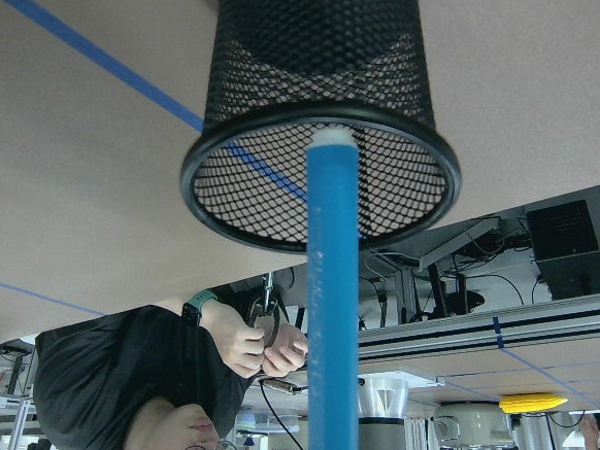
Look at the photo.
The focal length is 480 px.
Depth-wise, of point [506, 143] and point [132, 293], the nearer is point [506, 143].
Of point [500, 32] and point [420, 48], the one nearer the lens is point [420, 48].
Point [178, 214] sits 37.4 cm from the camera.
